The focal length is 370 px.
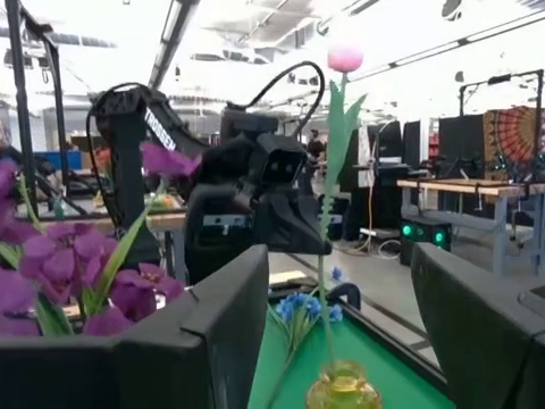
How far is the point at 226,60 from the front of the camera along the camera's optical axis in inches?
200.16

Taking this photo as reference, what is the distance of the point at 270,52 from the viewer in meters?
5.187

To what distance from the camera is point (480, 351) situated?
2.69 inches

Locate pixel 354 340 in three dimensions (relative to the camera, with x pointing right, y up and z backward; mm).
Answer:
(133, -217, -579)

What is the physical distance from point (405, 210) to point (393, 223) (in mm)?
409

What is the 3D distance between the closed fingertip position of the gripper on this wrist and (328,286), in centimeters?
66.1

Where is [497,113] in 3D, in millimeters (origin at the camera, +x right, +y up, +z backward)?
(2249, 912, -3465)

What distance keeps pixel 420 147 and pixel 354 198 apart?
947mm

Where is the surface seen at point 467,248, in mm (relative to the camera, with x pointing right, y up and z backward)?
(1995, -447, -3600)

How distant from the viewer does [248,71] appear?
5172mm

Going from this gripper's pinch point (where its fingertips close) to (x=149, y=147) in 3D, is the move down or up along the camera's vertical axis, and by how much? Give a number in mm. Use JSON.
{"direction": "up", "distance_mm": 47}

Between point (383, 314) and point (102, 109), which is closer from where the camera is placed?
point (102, 109)

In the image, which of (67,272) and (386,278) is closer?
(67,272)

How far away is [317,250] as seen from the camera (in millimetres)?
345

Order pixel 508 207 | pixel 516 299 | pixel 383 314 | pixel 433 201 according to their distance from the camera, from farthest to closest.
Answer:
1. pixel 433 201
2. pixel 508 207
3. pixel 383 314
4. pixel 516 299

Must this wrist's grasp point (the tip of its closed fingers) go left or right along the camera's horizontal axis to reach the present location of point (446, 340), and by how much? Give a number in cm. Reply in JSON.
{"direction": "right", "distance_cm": 2.1}

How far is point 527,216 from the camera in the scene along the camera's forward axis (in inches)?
134.84

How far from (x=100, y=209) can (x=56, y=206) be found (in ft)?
0.879

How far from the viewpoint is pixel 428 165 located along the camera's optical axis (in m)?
3.856

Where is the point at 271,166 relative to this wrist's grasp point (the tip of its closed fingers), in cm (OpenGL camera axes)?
(-1.9, 5.9, -29.0)

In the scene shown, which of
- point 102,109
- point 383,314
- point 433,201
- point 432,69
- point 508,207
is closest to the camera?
point 102,109

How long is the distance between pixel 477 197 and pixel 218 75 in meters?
3.651

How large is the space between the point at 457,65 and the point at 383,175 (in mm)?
1669

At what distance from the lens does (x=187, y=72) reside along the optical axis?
4983 mm

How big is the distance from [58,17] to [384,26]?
3.816m

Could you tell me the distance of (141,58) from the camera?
4.766 m

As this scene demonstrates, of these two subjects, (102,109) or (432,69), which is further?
(432,69)
